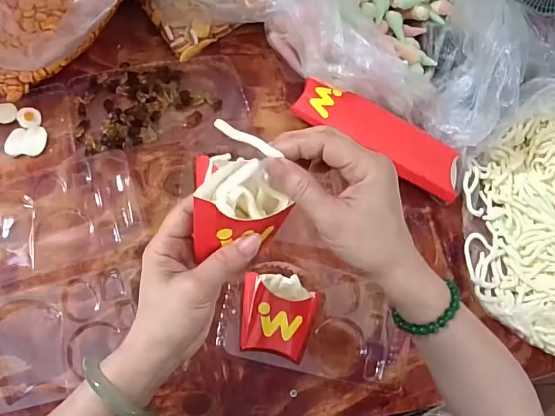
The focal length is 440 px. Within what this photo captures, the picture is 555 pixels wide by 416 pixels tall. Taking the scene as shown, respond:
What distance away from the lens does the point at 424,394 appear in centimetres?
45.3

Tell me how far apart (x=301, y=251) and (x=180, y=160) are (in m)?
0.17

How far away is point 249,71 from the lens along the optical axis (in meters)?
0.56

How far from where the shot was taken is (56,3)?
41.0 cm

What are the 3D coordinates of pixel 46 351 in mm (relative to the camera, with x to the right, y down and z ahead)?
(-221, 133, 365)

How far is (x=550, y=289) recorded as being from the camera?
1.644 feet

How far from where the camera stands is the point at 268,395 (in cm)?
40.7

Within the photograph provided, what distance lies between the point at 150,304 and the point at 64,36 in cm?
30.6

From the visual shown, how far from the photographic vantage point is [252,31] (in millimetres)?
579

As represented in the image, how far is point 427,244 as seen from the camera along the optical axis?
1.716 feet

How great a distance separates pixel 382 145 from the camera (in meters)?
0.52

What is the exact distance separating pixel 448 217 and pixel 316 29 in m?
0.28

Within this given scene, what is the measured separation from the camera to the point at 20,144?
435 mm

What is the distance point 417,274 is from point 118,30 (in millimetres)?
482

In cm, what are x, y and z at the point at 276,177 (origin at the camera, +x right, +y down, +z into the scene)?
(0.0, -2.0, 29.8)

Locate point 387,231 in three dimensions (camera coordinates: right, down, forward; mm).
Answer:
(74, 14, 290)
